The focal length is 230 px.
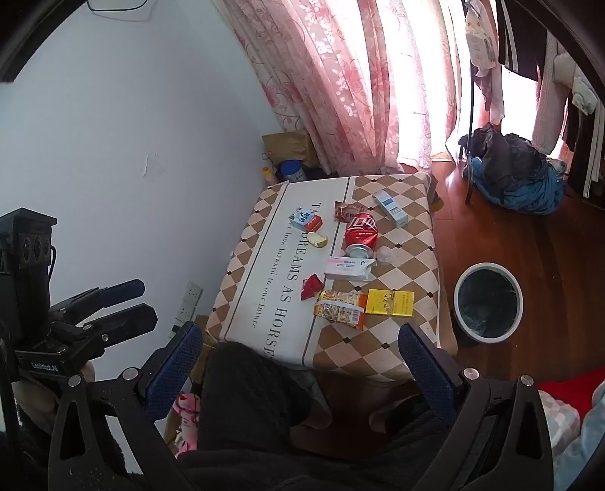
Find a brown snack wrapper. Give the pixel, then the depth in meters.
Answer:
(347,209), 0.619 meters

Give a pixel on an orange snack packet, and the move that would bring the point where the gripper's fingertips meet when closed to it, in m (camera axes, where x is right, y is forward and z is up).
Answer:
[340, 309], offset (0.086, 0.348, -0.070)

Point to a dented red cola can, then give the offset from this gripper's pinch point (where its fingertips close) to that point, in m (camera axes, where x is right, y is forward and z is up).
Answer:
(362,230), offset (0.147, 0.406, 0.101)

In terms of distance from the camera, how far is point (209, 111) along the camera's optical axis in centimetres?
93.7

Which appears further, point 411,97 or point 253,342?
point 411,97

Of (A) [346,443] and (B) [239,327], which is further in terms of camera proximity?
(A) [346,443]

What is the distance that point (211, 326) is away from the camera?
2.000 ft

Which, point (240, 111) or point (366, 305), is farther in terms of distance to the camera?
point (240, 111)

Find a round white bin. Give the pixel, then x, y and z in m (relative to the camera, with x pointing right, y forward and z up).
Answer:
(488, 302), at (0.684, 0.627, -0.161)

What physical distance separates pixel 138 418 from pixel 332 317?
0.448m

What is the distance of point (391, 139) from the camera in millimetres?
1046

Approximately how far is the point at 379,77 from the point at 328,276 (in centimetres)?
91.6

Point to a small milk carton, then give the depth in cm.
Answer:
[305, 219], 63.9 cm

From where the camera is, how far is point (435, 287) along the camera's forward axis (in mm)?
454

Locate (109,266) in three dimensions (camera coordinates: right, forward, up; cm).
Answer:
(-65.9, 61.9, -3.0)

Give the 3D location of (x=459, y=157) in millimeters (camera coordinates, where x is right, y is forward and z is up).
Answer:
(990, 1097, 624)

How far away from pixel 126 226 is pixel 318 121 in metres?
0.934

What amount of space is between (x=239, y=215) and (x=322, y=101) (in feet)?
2.391

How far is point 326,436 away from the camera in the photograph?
701 millimetres

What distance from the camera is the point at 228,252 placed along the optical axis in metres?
1.160

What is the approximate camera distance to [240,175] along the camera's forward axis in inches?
47.39

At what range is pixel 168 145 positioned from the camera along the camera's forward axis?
0.781 metres

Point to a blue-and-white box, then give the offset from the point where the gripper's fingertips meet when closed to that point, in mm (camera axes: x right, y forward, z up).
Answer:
(390,208), offset (232, 426, 163)
